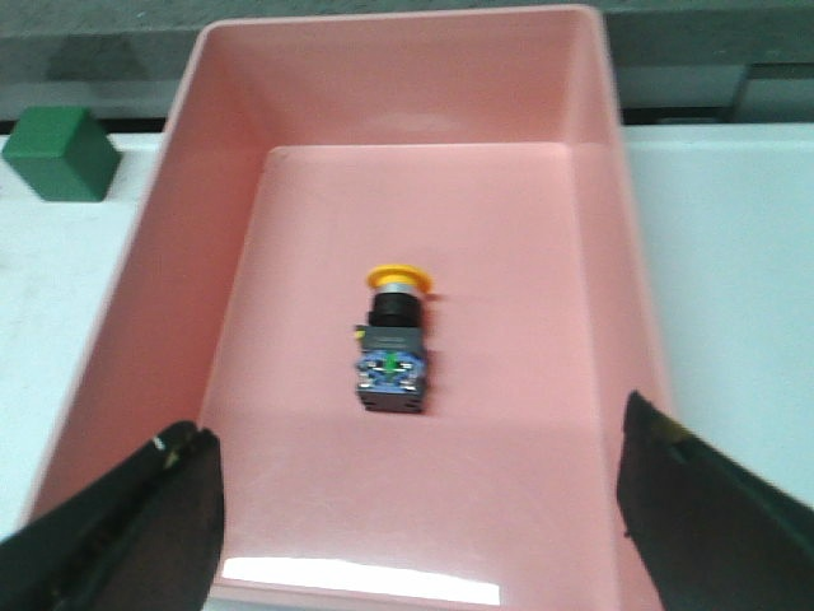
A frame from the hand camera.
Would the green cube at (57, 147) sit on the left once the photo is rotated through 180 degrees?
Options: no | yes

no

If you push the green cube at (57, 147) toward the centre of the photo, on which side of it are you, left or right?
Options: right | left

left

